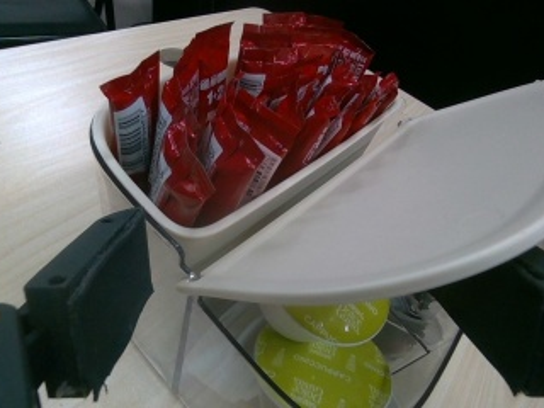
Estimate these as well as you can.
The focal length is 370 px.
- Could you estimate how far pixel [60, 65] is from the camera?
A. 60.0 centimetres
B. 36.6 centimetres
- B
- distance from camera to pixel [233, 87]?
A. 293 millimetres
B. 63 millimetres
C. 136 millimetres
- C
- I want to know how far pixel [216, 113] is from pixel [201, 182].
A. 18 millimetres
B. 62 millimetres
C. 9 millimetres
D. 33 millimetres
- D
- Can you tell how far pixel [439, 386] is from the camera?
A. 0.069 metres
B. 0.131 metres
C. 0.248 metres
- C
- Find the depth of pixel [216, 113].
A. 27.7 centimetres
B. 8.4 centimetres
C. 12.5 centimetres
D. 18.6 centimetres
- C
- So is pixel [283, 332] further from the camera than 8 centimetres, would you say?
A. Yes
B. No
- A
